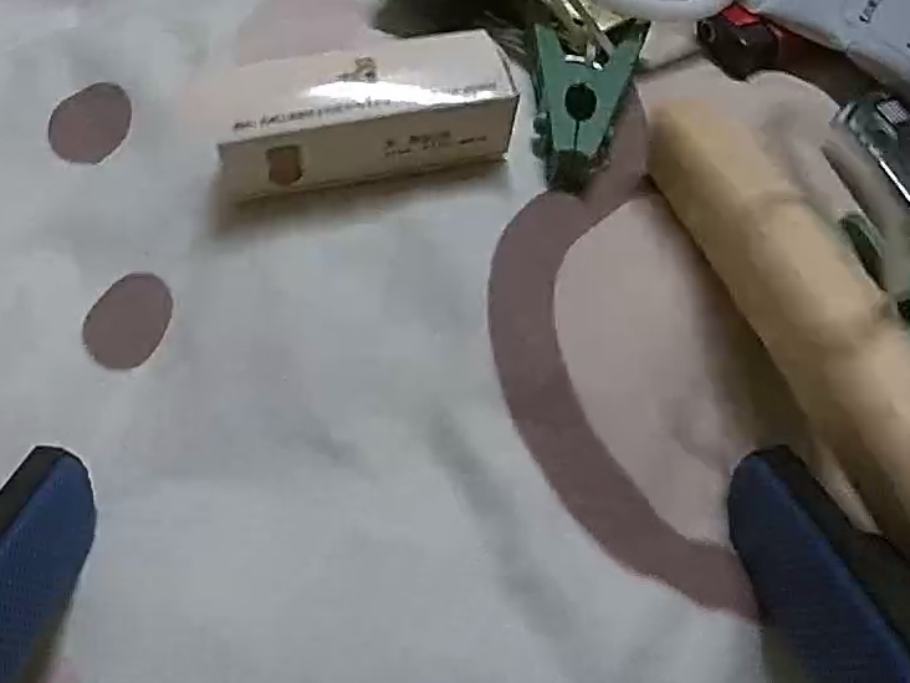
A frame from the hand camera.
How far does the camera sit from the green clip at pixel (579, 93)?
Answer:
From the viewpoint of this photo, the green clip at pixel (579, 93) is 15.5 cm away.
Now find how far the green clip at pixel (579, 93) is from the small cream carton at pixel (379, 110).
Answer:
Measured in 3D, the distance from the small cream carton at pixel (379, 110) to the green clip at pixel (579, 93) is 4.8 cm.
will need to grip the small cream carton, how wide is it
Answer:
From the image, the width of the small cream carton is estimated at 2.4 cm.
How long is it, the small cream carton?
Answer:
Measured end to end, the small cream carton is approximately 5.3 cm.
